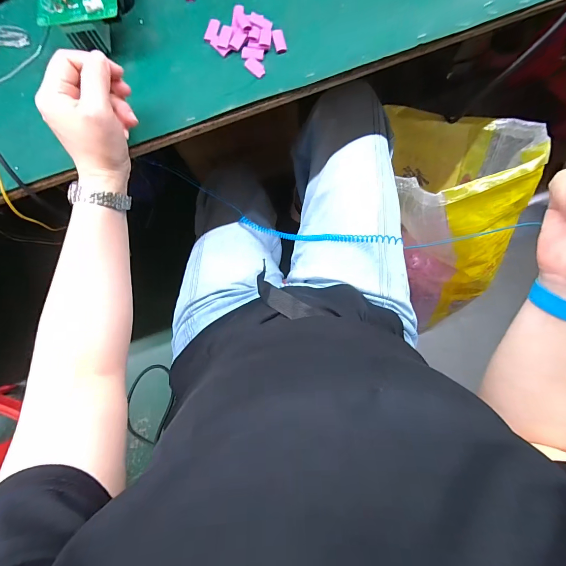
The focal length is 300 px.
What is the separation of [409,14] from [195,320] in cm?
47.3

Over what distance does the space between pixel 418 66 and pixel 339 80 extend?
3.265 feet

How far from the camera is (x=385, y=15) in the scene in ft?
1.132

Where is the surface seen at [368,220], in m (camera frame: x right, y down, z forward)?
(0.130, -0.095, 0.460)

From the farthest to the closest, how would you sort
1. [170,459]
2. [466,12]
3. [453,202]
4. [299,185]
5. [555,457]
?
[299,185]
[453,202]
[466,12]
[555,457]
[170,459]

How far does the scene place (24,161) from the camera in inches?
13.51

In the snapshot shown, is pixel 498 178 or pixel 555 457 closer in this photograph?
pixel 555 457

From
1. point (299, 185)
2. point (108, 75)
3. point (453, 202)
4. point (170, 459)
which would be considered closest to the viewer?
point (170, 459)

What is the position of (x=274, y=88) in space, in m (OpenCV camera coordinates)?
(-0.010, -0.217, 0.339)

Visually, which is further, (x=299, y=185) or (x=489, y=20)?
(x=299, y=185)

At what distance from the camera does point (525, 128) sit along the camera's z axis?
1.670 ft

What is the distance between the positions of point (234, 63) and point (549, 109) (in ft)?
4.118

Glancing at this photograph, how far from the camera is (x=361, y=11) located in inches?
13.75

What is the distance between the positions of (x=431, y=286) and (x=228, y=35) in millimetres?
693

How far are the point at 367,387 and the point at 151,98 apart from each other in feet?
1.214

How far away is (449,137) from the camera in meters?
0.602

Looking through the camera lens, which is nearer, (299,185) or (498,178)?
(498,178)

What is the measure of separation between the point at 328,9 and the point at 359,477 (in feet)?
1.521

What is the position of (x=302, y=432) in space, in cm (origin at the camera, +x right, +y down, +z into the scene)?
(1.1, 8.4, 17.1)

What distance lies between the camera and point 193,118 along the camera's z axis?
0.339 meters

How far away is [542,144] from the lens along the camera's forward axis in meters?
0.455

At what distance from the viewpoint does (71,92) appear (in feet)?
0.864

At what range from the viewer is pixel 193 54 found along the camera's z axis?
0.347m
